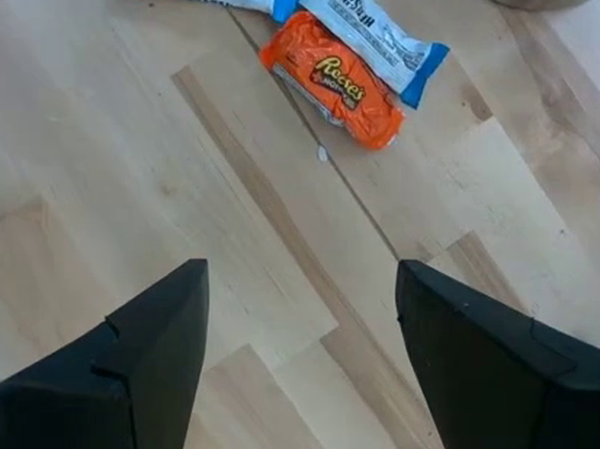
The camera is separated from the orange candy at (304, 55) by 22.8 cm.
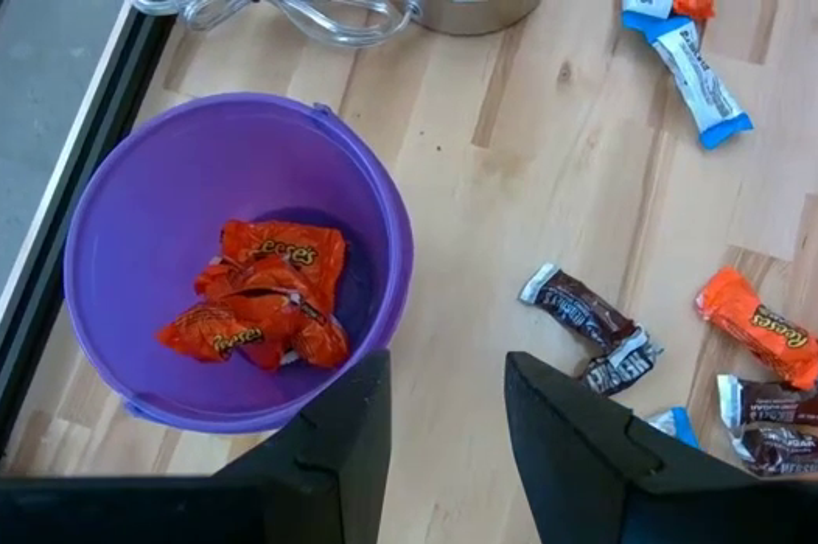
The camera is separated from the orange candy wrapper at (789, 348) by 29.1 cm.
